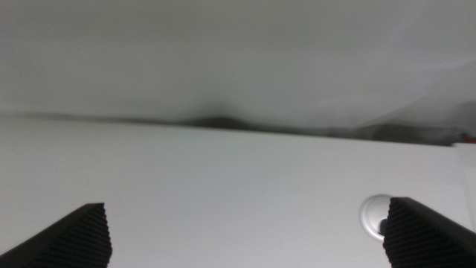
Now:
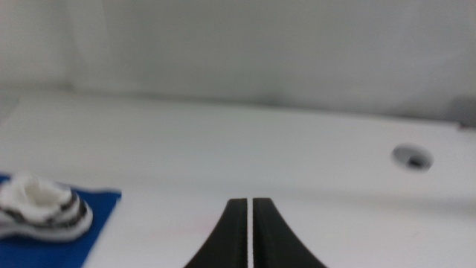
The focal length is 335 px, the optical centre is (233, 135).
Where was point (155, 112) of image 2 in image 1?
[67, 147]
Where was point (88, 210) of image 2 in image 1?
out of view
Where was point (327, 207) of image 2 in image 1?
out of view
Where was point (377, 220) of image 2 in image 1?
out of view
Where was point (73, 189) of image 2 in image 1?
out of view
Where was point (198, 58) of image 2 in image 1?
[106, 77]
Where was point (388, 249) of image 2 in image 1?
out of view
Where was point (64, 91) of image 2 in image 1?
out of view
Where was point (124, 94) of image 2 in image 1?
[30, 113]
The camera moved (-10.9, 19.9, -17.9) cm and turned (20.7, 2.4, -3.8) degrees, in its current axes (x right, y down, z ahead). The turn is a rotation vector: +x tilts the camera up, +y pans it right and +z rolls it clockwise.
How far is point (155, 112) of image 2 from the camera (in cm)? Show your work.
Same point in image 1: (67, 147)
Lens distortion: small
With the camera's turn undone = (67, 147) rotated by (-20.7, -2.4, 3.8) degrees = (30, 264)
Disparity in y = 264 - 112 = 152 px
Pixels from centre = 264 - 135 = 129 px
Depth = (focal length * move down - pixels from centre * move ahead) / disparity = (335 * 19.9 - 129 * (-17.9)) / 152 = (6666.5 - (-2309.1)) / 152 = 8975.6 / 152 = 59.1 cm
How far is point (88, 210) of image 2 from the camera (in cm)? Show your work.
Same point in image 1: out of view, so can't triangulate
Estimated depth ≈ 40.2 cm
